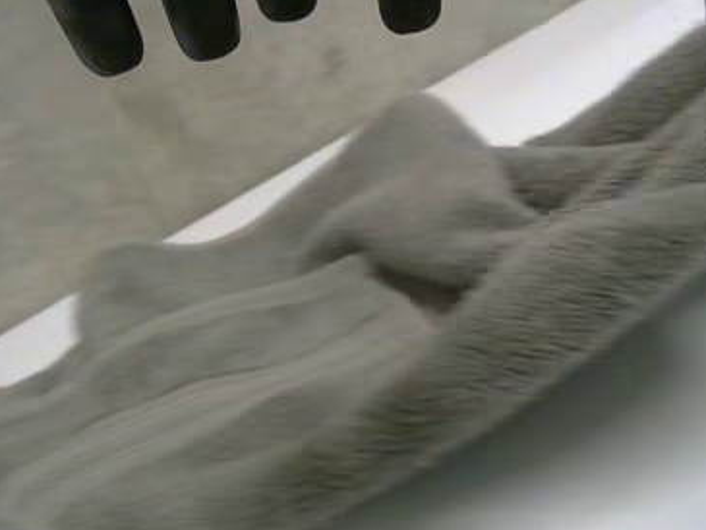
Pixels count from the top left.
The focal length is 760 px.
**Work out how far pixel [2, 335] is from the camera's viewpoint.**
about 0.649 meters

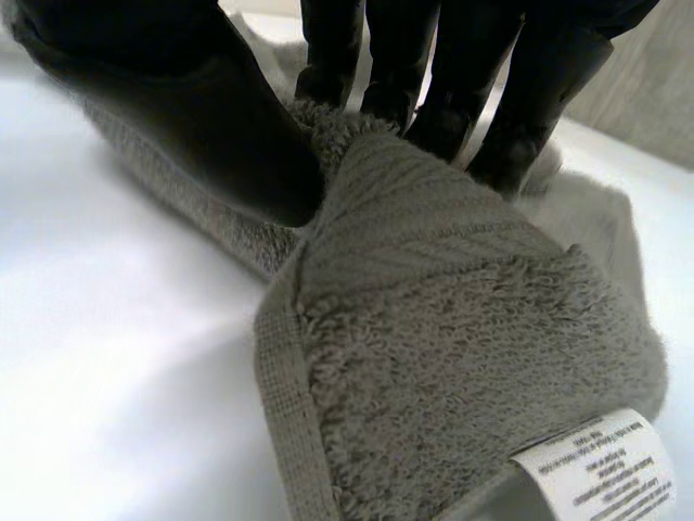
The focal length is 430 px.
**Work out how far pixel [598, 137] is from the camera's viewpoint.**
about 0.577 meters

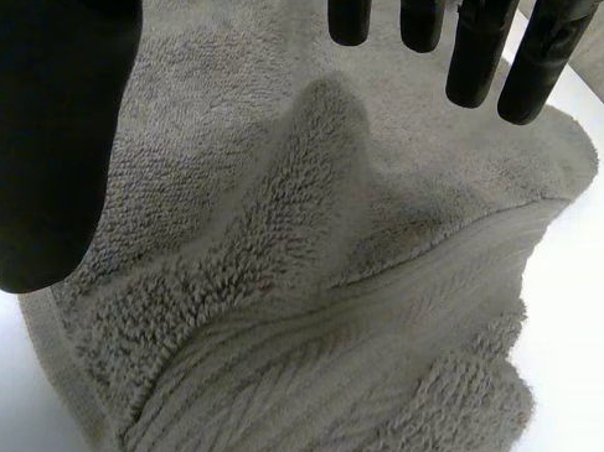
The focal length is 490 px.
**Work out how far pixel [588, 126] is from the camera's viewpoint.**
about 0.507 meters

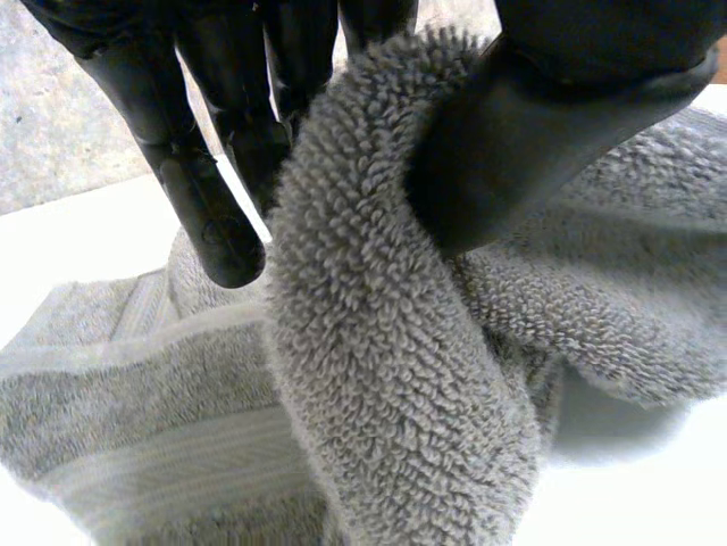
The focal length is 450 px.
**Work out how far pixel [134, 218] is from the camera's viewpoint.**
about 0.467 meters

